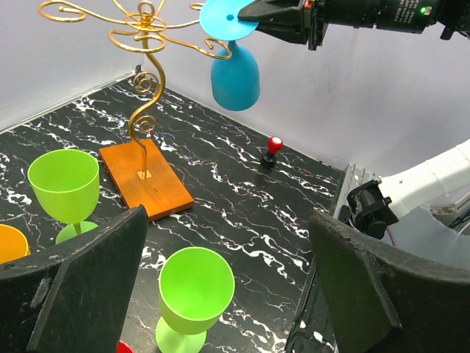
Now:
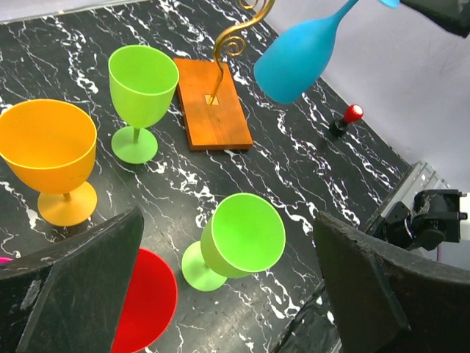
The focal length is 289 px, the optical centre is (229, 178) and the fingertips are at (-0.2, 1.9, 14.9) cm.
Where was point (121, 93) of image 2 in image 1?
[47, 198]
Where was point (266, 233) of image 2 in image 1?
[217, 278]
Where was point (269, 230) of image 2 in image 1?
[218, 274]
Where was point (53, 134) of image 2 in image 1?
out of view
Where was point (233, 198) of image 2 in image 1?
[175, 256]
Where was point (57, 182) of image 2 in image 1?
out of view
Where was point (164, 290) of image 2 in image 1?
out of view
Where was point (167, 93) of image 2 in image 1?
[91, 183]
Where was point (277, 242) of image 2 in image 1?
[227, 283]
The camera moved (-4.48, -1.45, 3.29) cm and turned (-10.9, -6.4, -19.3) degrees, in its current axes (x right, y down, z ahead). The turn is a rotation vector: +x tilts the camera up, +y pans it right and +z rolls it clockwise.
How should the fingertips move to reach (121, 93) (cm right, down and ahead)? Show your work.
Match in image 1: (47, 198)
Lens distortion: small, but the point shifts too little to triangulate reliably
Depth ≈ 33.7 cm
Right of the camera = (x − centre x) × depth / focal length = (121 − 229) × 33.7 / 289 = -12.6 cm
Down from the camera = (y − centre y) × depth / focal length = (93 − 178) × 33.7 / 289 = -9.9 cm
From the fingertips = (right, down, depth) − fingertips = (-12.6, -9.9, 33.7) − (-0.2, 1.9, 14.9) = (-12.4, -11.8, 18.8) cm
Is that point where the fingertips would close? no
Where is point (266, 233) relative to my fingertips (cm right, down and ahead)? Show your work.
Match in image 1: (217, 278)
Lens distortion: small
Without the rotation = (217, 278) rotated by (10.9, 6.4, 19.3) degrees = (227, 217)
Parallax in x = 227 − 266 = -39 px
Pixels from centre = 227 − 229 = -2 px
Depth = (focal length × move right − pixels from centre × move ahead) / parallax = (289 × (-4.48) − (-2) × 3.29) / (-39) = (-1294.72 − (-6.58)) / (-39) = -1288.14 / (-39) = 33.0 cm
Right of the camera = (x − centre x) × depth / focal length = (266 − 229) × 33.0 / 289 = 4.2 cm
Down from the camera = (y − centre y) × depth / focal length = (233 − 178) × 33.0 / 289 = 6.3 cm
From the fingertips = (right, down, depth) − fingertips = (4.2, 6.3, 33.0) − (-0.2, 1.9, 14.9) = (4.4, 4.4, 18.1) cm
Is that point where the fingertips would close? no
